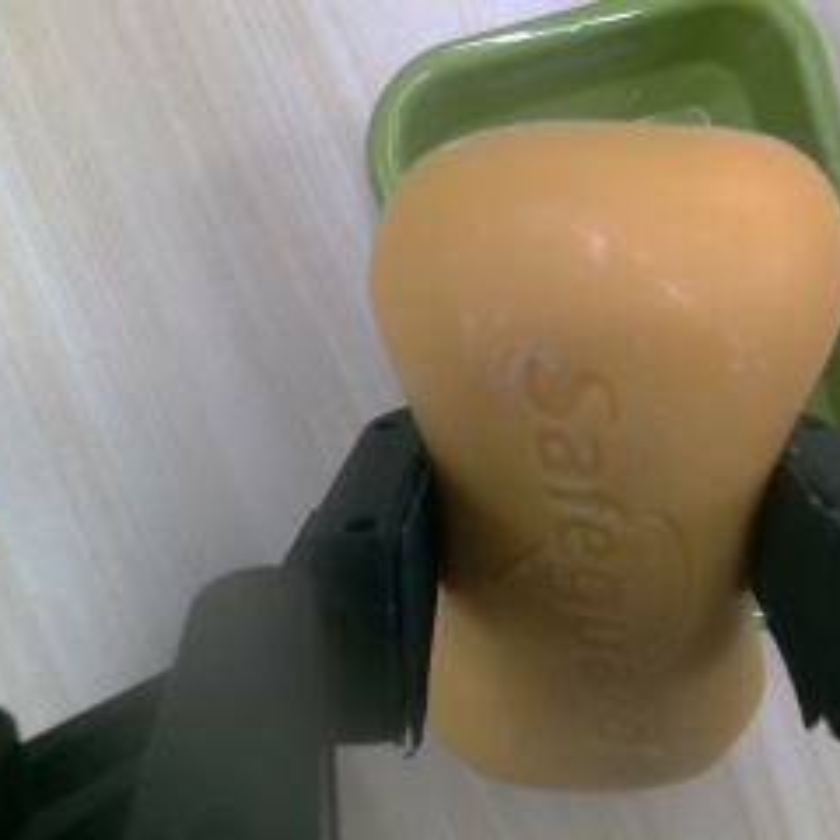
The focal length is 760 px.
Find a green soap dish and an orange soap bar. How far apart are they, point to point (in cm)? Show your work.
Green soap dish: at (715, 61), depth ~ 16.6 cm
Orange soap bar: at (614, 260), depth ~ 6.8 cm
Offset across the image ~ 7.2 cm
Depth offset = 16.6 - 6.8 = 9.8 cm
Distance = sqrt(offset across the image**2 + depth offset**2) = sqrt(7.2**2 + 9.8**2) = 12.2 cm
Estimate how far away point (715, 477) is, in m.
0.076
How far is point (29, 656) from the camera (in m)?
0.186
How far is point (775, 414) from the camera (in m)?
0.076
